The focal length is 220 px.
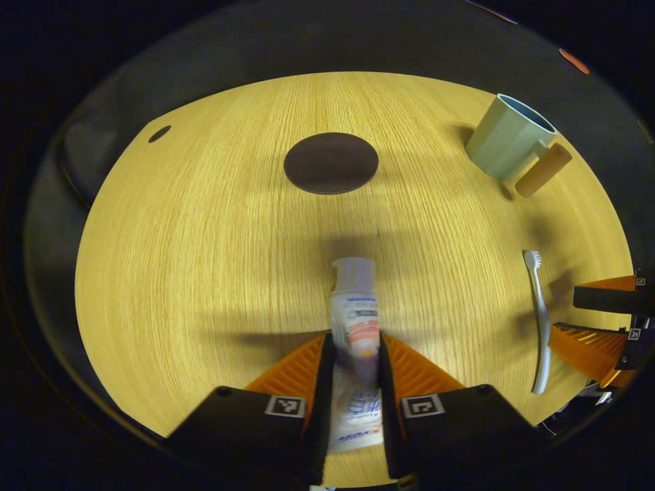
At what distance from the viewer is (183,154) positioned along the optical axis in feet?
0.805

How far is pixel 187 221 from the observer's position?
20.2cm

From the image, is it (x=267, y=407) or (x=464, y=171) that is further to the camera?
(x=464, y=171)

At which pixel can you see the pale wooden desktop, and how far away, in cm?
(204, 232), 19.5 cm

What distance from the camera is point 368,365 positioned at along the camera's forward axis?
0.114m

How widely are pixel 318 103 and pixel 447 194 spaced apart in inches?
9.25

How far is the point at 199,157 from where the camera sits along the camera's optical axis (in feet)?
0.774

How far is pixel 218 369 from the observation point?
151mm

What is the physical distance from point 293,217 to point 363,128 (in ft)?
0.513

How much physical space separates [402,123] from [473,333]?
28.8cm

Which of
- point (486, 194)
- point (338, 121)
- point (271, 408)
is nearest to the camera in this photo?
point (271, 408)

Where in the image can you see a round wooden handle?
[544,171]

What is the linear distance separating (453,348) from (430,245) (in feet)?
0.348

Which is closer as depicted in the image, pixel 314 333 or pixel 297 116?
pixel 314 333

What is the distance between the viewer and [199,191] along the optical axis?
21.4 cm

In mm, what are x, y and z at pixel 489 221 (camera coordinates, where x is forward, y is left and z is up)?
(178, -165, 29)

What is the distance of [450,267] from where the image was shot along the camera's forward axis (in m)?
0.166

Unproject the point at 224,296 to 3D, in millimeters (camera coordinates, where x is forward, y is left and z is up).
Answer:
(172, 92, -49)

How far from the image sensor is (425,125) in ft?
0.762
